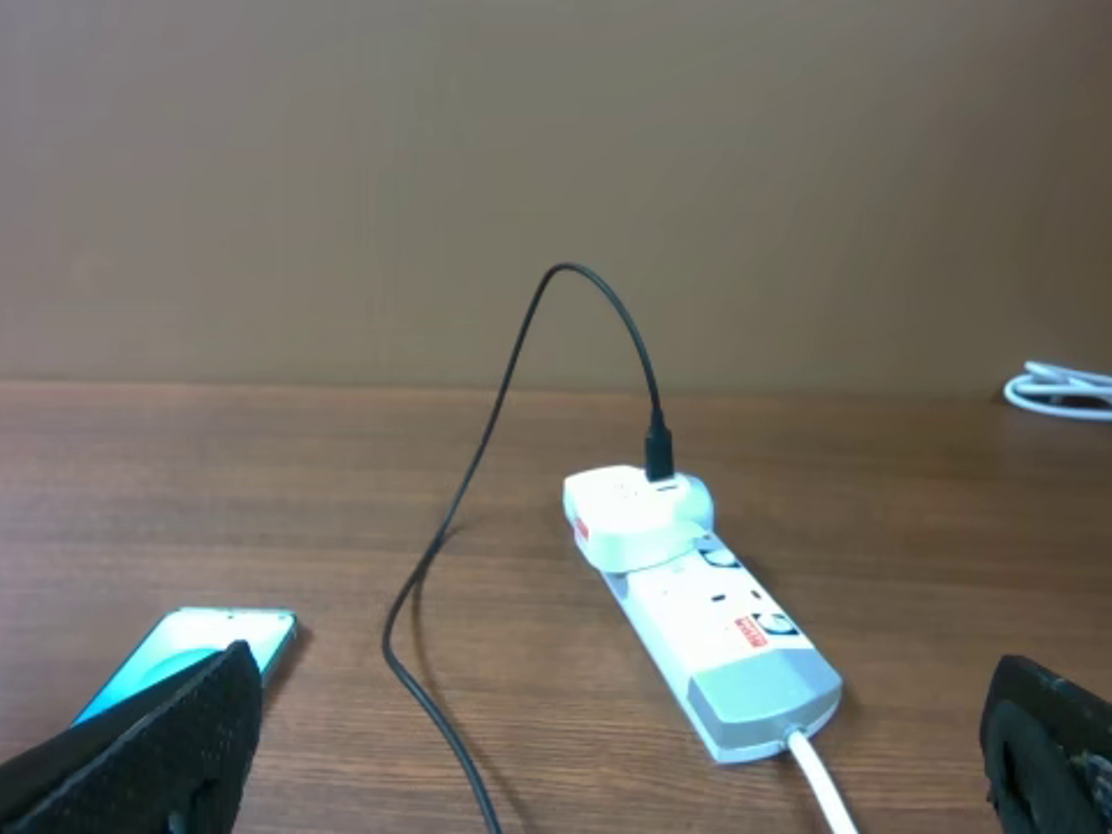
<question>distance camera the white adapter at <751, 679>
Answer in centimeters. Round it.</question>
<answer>32 centimeters</answer>
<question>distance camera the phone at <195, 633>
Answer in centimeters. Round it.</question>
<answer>36 centimeters</answer>
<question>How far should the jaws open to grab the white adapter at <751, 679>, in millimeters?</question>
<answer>66 millimeters</answer>
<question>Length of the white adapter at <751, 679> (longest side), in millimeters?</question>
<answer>159 millimeters</answer>
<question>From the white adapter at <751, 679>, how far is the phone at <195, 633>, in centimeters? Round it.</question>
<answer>26 centimeters</answer>
